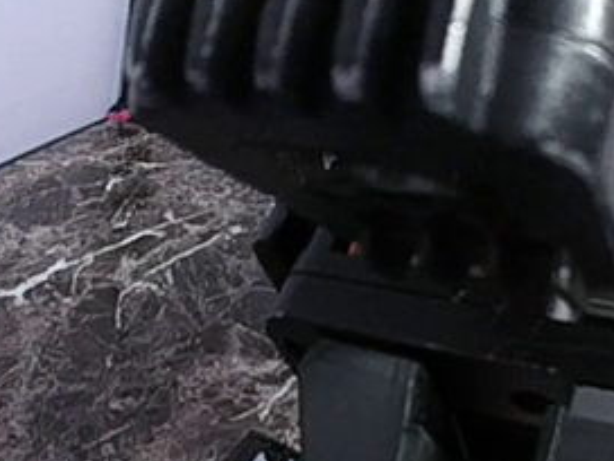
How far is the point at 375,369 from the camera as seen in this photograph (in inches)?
4.62

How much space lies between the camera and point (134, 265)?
55.5 cm

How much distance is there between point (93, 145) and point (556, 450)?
0.671 metres

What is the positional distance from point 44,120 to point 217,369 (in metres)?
0.380

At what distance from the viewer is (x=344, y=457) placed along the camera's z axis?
114mm

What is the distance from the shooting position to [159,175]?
683mm

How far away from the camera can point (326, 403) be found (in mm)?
119

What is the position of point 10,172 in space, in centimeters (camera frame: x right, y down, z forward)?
(-26.0, -5.3, 64.7)

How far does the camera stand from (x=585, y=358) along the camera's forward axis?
0.104 metres

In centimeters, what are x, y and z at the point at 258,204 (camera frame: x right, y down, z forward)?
(-4.2, -2.2, 66.4)

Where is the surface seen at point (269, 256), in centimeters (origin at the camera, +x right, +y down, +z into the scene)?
(-0.7, 0.5, 13.6)

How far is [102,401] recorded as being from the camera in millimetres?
432

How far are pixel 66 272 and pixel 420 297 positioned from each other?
457mm

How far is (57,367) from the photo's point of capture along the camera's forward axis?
44.9 centimetres

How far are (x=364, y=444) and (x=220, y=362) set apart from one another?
0.374 m

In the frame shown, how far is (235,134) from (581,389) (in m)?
0.064

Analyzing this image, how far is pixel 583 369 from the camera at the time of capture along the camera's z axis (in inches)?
4.05

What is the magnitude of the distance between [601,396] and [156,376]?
15.22 inches
